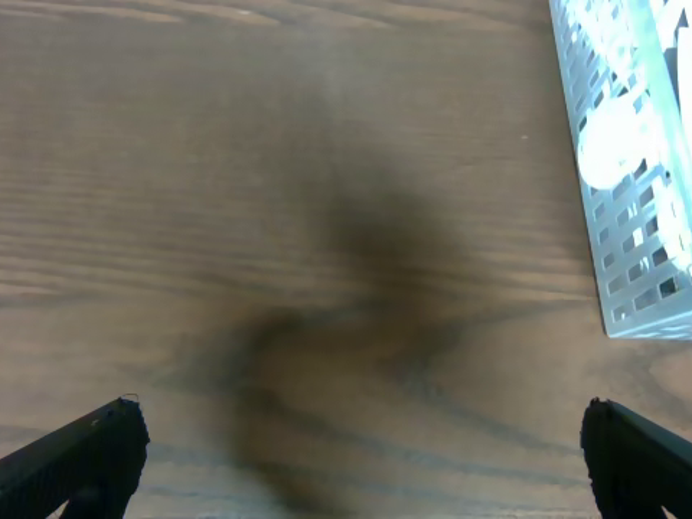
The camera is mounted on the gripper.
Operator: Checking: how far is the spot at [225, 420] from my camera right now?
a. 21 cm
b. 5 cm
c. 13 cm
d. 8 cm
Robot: a.
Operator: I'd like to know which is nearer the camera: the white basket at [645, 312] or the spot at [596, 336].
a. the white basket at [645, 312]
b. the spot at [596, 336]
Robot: a.
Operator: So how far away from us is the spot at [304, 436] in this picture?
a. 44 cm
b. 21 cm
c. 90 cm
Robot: b.
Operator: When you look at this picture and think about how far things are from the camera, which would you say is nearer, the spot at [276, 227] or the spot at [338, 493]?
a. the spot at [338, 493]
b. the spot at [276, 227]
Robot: a.
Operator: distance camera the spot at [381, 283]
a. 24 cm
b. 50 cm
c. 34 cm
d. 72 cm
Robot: a.
